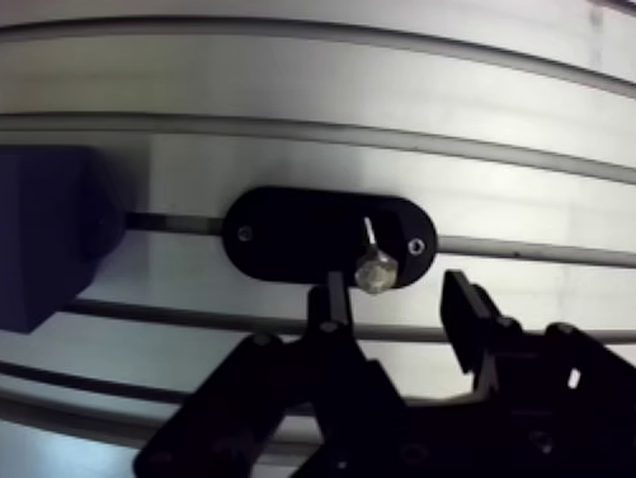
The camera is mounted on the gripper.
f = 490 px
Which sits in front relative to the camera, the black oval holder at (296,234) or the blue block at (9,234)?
the blue block
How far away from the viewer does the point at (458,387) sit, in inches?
The point at (458,387) sits about 10.3 inches away.
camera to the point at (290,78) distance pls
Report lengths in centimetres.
Its depth is about 22.4 centimetres.
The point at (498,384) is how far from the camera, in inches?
Estimated at 4.1 inches.
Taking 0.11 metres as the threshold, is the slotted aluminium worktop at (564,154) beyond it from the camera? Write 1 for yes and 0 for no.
1
